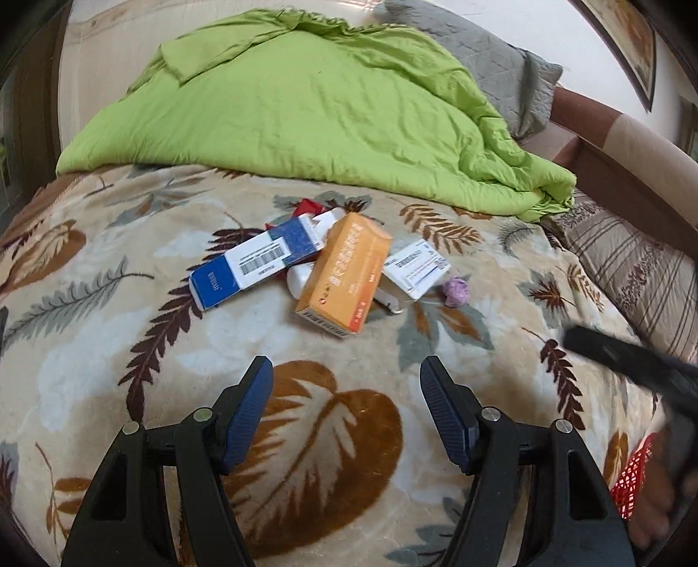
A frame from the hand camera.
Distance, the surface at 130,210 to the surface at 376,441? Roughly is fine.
roughly 39 centimetres
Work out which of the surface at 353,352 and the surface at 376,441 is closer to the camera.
I'd say the surface at 376,441.
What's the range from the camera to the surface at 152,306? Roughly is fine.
Close to 17 centimetres.
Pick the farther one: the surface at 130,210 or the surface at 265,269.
The surface at 130,210, it's more distant.
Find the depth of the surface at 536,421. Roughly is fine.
That's 17 centimetres.
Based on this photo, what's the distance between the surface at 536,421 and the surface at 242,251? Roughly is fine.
Approximately 29 centimetres.
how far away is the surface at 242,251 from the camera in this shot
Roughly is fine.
20 centimetres or so.
